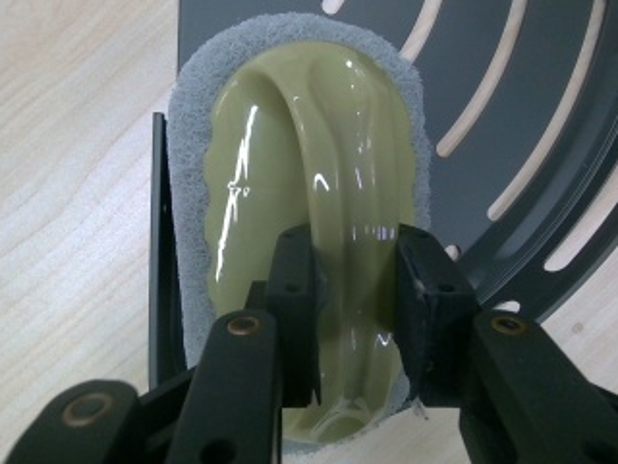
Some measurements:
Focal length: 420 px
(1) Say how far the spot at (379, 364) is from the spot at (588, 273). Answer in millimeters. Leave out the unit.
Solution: 120
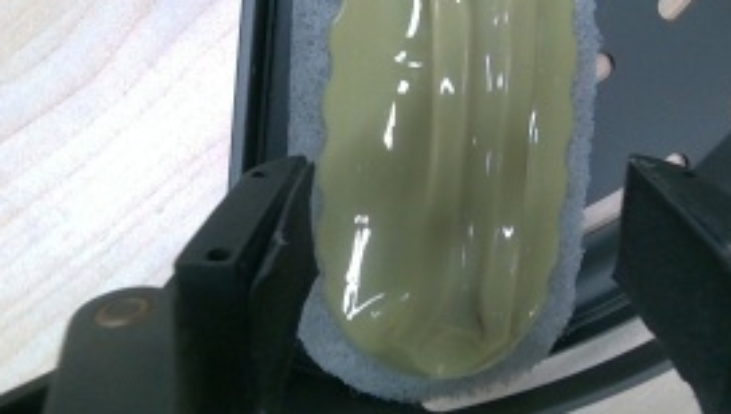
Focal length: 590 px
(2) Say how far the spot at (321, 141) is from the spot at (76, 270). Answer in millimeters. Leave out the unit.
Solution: 85
